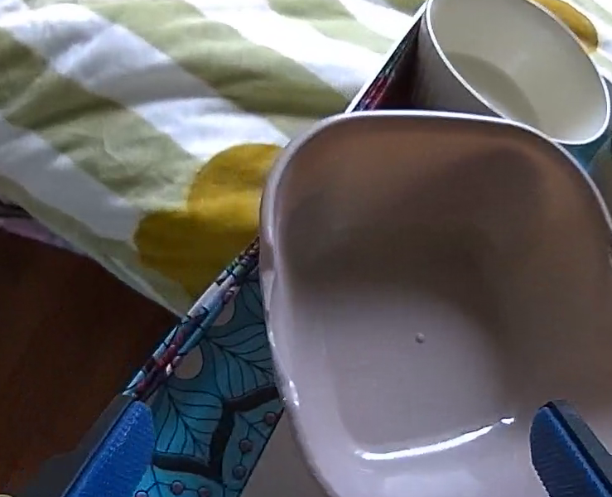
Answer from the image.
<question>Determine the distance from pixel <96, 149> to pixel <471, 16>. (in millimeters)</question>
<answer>349 millimeters.</answer>
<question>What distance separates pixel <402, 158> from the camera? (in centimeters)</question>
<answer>19.4 centimeters.</answer>
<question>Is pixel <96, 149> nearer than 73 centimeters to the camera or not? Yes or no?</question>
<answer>Yes.</answer>
